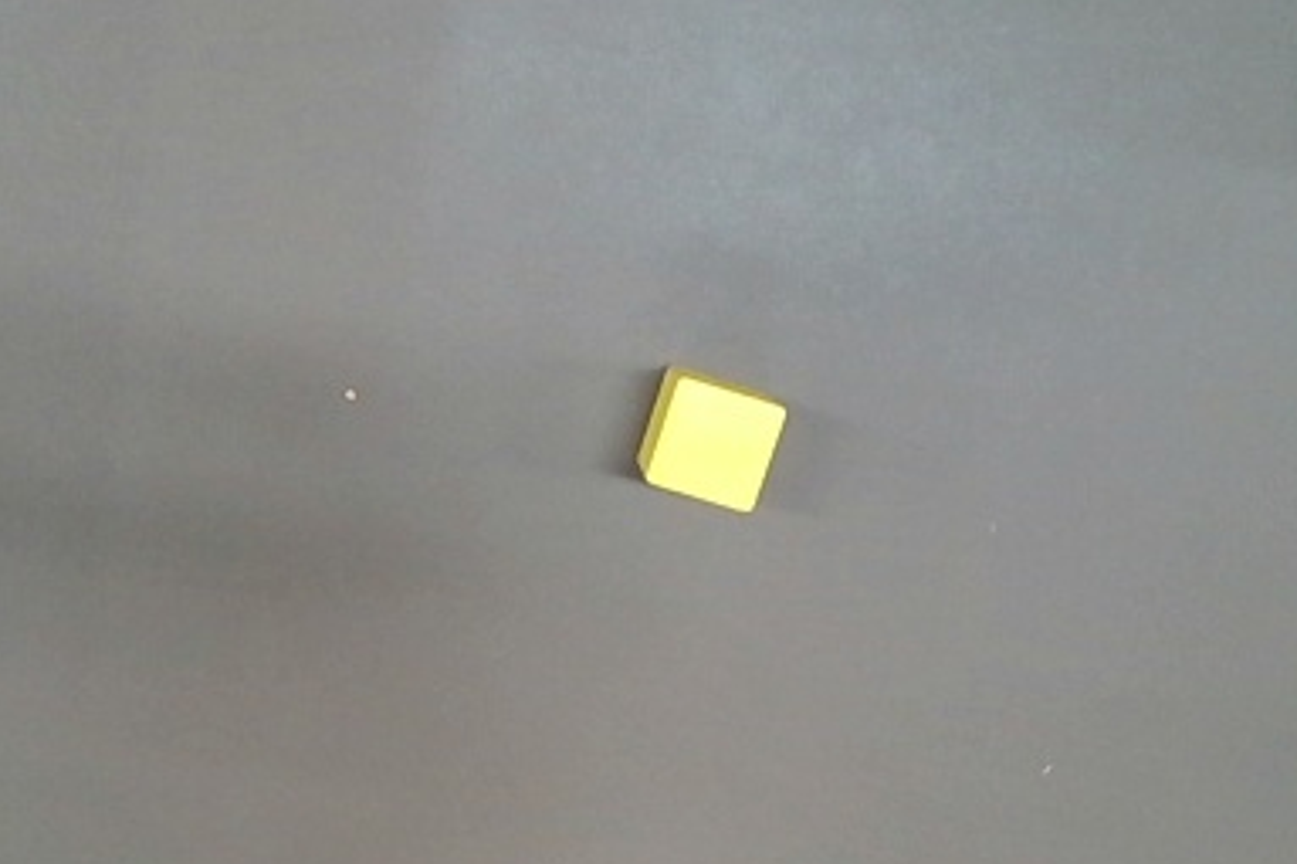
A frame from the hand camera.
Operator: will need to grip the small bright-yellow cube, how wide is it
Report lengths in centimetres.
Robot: 5.5 cm
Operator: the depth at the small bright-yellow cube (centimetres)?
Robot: 57.5 cm
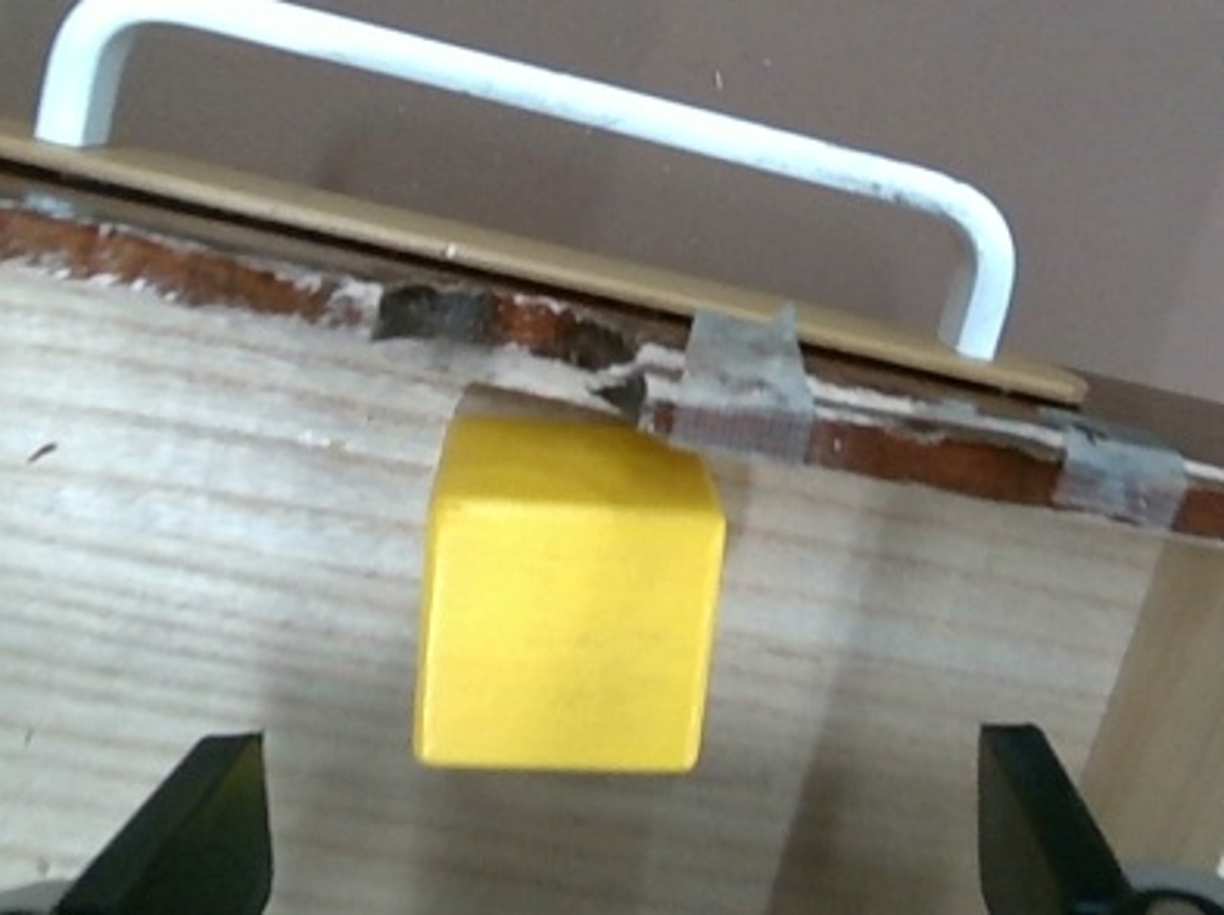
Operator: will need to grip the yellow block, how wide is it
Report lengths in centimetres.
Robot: 4.8 cm
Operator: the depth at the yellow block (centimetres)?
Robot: 19.6 cm
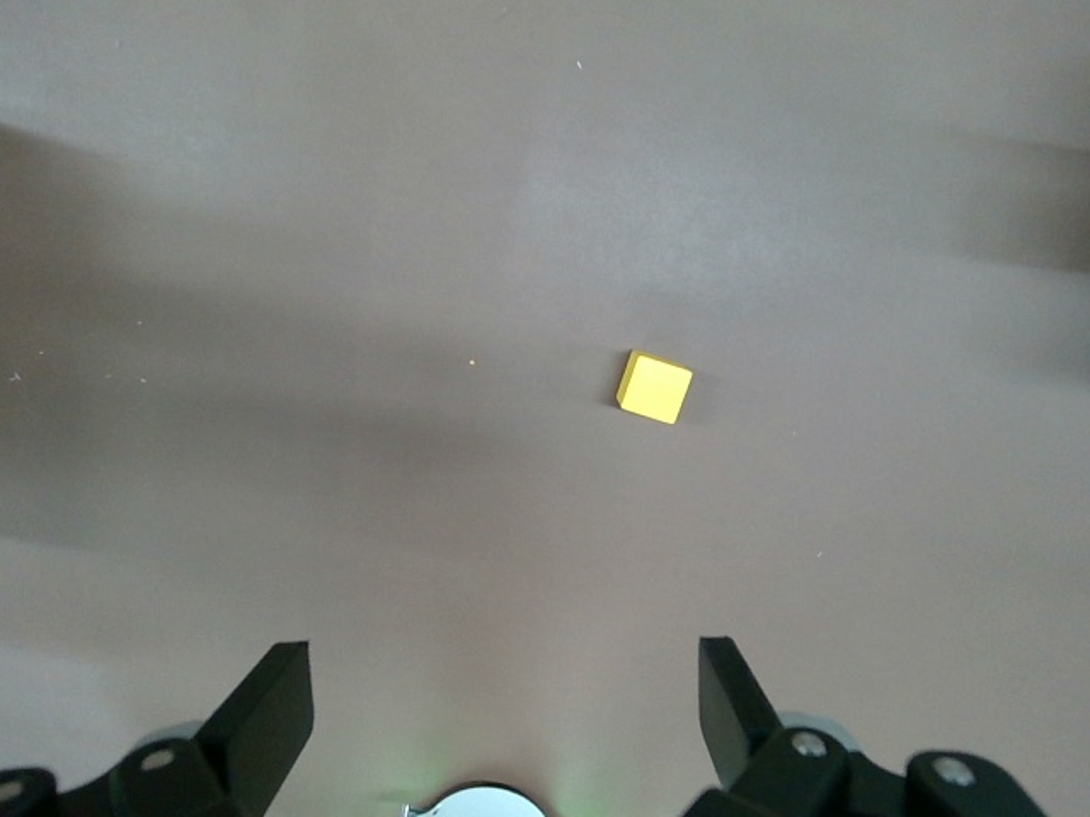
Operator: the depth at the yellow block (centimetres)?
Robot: 57.6 cm
